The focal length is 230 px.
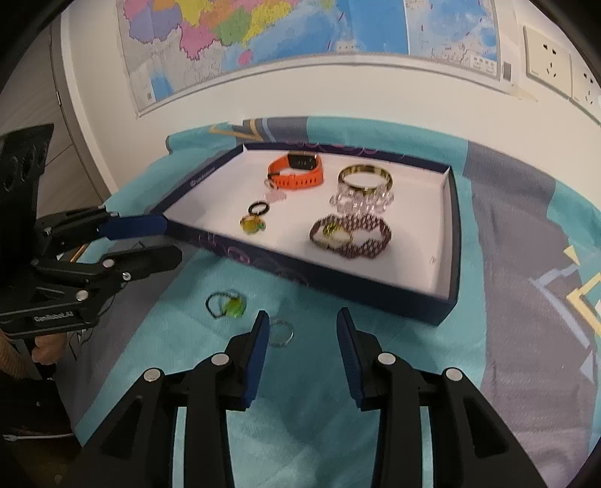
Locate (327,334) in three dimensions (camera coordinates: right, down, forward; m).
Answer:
(0.016, 0.047, 0.139)

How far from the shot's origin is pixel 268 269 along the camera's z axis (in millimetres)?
172

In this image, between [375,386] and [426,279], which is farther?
[426,279]

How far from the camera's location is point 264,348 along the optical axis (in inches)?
3.91

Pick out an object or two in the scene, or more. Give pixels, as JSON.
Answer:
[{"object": "thin ring", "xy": [281, 332]}]

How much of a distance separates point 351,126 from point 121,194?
0.472 meters

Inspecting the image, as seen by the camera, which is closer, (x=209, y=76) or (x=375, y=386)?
(x=375, y=386)

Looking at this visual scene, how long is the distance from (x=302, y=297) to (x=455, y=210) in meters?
0.148

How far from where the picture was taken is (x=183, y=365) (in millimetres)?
134

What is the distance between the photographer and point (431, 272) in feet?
0.512

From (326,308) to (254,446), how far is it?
0.330 ft

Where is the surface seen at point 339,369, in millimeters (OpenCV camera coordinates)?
(22, 64, 123)

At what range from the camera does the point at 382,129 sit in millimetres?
286

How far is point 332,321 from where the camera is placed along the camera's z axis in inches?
5.68

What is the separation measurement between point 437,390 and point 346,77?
378mm

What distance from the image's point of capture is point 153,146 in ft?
1.928

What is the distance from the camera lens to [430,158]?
0.272 m

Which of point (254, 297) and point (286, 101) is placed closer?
point (254, 297)
